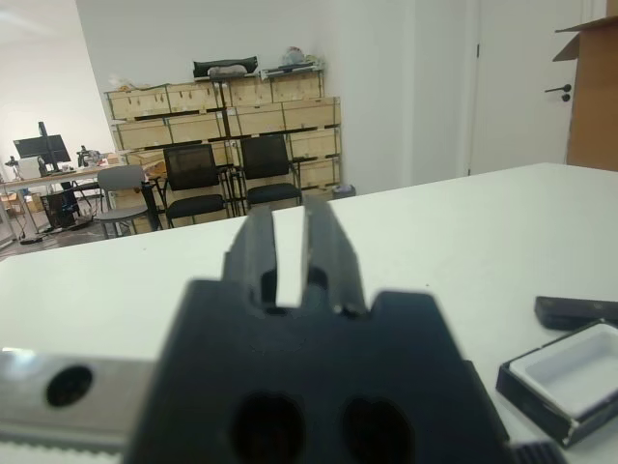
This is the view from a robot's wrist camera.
(1) How far apart, point to point, are the spot at pixel [527, 251] and the spot at pixel [384, 141], in m? No need to be exact. Answer in a sentence.
Solution: Measured point to point, the spot at pixel [527, 251] and the spot at pixel [384, 141] are 2.7 meters apart.
(2) How far apart, point to point, are the spot at pixel [314, 166] and the spot at pixel [497, 89], in m? No need to be exact. Answer in a sentence.
Solution: Measured point to point, the spot at pixel [314, 166] and the spot at pixel [497, 89] are 1.7 meters apart.
(3) How far apart, point to point, are the spot at pixel [126, 83] and the spot at pixel [390, 44], in m? No need to be exact. Answer in a sentence.
Solution: Measured point to point, the spot at pixel [126, 83] and the spot at pixel [390, 44] are 2.5 meters apart.
(4) Is the spot at pixel [524, 135] more remote from the camera than the spot at pixel [314, 166]? Reply YES or NO.
Solution: NO
